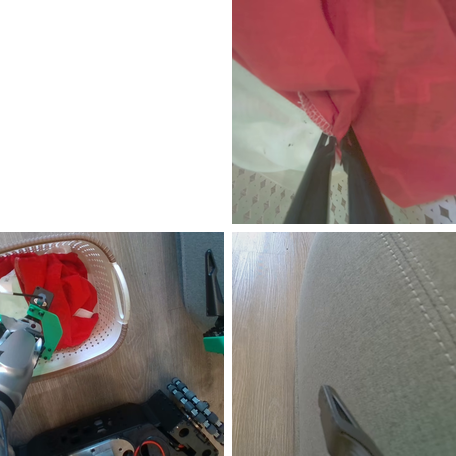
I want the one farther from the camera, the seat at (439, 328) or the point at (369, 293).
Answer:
point at (369, 293)
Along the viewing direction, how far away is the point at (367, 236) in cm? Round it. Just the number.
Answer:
21
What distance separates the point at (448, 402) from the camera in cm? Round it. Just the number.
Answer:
11
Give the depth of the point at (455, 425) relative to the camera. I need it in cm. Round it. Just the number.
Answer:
10
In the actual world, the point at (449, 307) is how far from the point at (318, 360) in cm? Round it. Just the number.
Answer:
12
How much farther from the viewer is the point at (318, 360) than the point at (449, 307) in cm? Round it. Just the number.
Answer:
9
